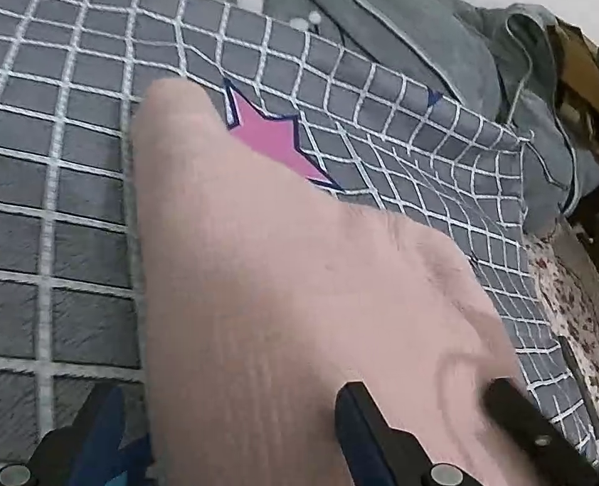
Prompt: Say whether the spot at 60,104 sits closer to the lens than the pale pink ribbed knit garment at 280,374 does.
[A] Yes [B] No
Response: [B] No

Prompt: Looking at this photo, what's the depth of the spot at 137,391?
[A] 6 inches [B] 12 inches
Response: [A] 6 inches

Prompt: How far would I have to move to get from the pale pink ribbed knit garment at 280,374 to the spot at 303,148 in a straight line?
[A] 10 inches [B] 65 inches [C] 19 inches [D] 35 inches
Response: [A] 10 inches

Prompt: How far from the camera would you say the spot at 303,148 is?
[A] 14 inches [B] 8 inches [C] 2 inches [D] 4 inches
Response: [A] 14 inches

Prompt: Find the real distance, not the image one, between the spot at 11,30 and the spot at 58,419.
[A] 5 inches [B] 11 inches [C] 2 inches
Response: [B] 11 inches

